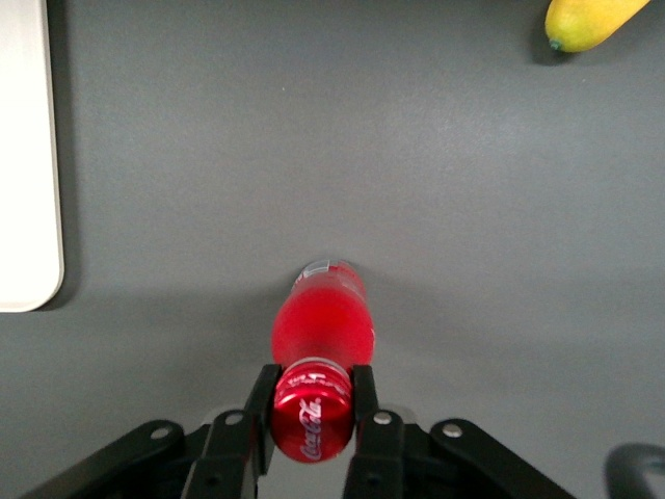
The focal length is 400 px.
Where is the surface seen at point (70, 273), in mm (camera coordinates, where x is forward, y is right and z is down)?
(308, -207, 19)

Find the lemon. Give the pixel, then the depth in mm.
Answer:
[589,20], 261 mm

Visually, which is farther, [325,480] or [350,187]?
[325,480]

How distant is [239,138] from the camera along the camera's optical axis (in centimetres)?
30.0

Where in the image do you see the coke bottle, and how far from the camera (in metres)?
(317, 360), 0.135 metres

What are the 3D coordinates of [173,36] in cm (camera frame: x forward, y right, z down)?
(29.0, -12.0, -15.6)

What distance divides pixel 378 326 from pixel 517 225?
13.5 cm

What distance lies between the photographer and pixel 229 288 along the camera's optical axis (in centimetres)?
31.2

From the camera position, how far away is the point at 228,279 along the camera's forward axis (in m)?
0.311

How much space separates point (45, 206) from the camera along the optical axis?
300 mm

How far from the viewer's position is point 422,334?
320mm

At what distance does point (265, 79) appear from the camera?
0.296m

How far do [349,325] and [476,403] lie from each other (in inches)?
8.18

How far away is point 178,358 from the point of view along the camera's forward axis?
317 mm

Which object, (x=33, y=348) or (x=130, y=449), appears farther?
(x=33, y=348)

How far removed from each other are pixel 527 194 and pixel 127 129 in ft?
1.012

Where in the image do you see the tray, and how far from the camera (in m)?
[27, 155], 0.296 m

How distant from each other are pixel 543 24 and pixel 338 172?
0.620 ft

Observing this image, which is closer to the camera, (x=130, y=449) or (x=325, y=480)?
(x=130, y=449)

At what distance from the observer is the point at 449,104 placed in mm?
301
